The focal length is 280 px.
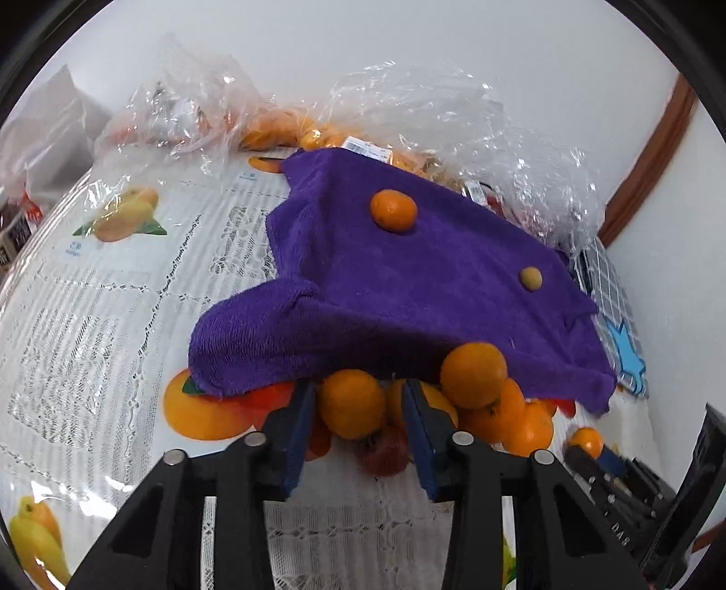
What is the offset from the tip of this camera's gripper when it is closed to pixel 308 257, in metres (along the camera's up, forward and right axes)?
(0.065, 0.014, -0.026)

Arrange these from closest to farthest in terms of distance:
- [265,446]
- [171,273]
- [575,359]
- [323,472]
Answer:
[265,446], [323,472], [171,273], [575,359]

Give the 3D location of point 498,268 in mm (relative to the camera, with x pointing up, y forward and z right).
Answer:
(48, 269, 150)

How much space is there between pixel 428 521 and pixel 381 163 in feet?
0.973

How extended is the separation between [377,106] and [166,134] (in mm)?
254

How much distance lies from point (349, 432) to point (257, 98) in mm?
330

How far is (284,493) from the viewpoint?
2.53 inches

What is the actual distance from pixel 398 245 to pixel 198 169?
20.0cm

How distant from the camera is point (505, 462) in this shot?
6.7 centimetres

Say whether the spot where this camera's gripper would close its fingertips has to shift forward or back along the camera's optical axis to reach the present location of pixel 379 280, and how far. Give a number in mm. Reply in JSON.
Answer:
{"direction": "forward", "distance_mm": 65}

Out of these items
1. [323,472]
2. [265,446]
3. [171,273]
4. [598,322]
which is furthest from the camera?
[598,322]

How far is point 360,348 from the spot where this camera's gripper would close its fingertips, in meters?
0.018

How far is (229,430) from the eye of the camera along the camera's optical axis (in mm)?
108

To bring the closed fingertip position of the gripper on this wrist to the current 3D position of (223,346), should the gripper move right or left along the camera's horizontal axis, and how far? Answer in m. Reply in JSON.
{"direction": "left", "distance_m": 0.059}

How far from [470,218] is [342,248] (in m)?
0.179

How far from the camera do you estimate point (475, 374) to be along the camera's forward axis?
11.9 cm

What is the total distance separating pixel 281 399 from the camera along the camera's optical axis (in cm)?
12.7

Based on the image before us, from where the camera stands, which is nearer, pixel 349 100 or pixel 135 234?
pixel 135 234

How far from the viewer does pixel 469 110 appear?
0.303m

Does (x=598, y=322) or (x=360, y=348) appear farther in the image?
(x=598, y=322)

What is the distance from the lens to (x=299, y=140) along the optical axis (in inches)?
11.20

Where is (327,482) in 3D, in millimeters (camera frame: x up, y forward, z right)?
(-77, 111, -14)

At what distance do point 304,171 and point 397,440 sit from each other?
0.226m

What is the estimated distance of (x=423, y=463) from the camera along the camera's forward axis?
78 millimetres

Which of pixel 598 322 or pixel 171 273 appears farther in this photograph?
pixel 598 322

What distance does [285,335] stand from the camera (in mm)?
115

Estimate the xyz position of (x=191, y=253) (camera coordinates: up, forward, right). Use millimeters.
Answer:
(40, 157, -110)
